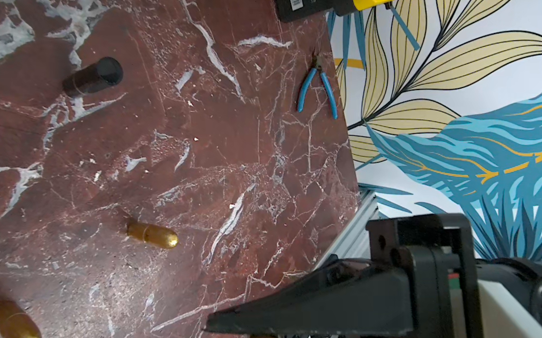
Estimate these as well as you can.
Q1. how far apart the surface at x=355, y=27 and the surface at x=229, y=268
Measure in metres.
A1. approx. 0.505 metres

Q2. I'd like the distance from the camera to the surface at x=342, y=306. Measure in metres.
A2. approx. 0.122 metres

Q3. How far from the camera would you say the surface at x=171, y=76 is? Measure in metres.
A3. approx. 0.377 metres

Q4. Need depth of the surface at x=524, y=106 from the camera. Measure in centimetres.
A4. approx. 55.5 centimetres

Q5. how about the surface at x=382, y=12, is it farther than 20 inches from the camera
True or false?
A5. true

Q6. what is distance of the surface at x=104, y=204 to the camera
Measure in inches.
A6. approx. 12.5 inches

